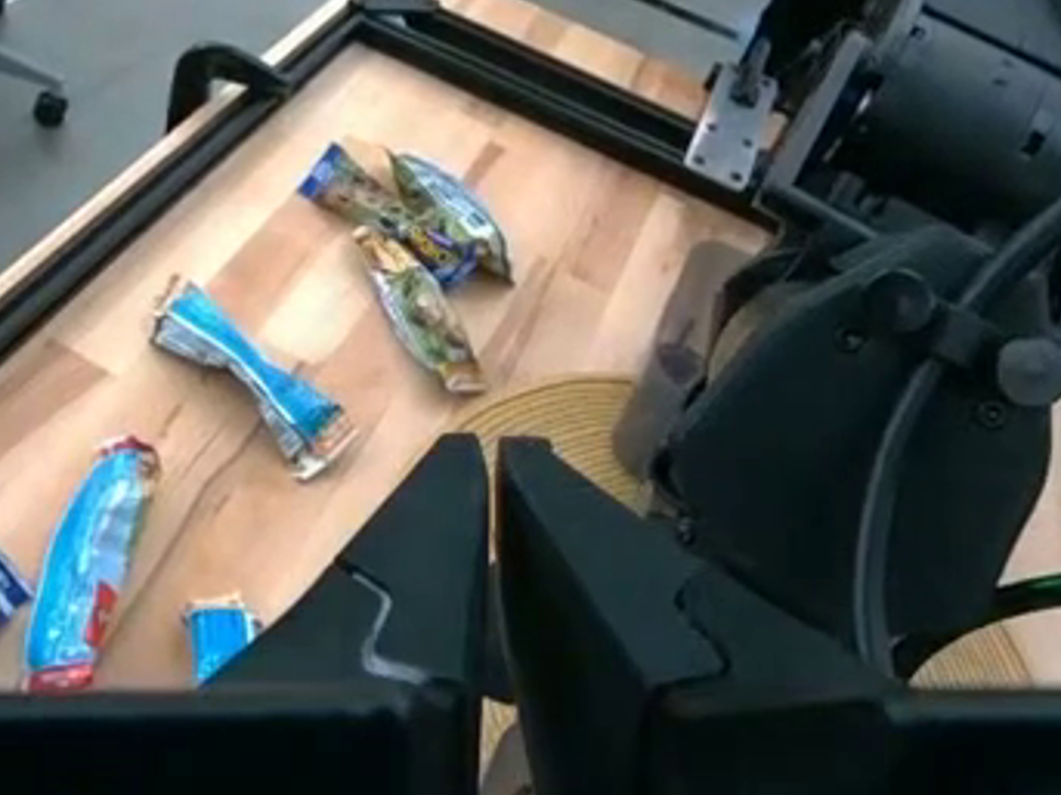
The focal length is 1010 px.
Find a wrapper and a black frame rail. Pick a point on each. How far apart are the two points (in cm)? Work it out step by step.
Wrapper: pixel (85, 573), depth ≈ 42.8 cm
Black frame rail: pixel (394, 20), depth ≈ 81.9 cm
Difference in the image plane ≈ 37.1 cm
Depth difference = 81.9 − 42.8 = 39.1 cm
Total distance = √(difference in the image plane² + depth difference²) = √(37.1² + 39.1²) = 53.9 cm
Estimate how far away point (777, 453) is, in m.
0.194
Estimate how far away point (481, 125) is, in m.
0.773
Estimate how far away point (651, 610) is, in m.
0.067
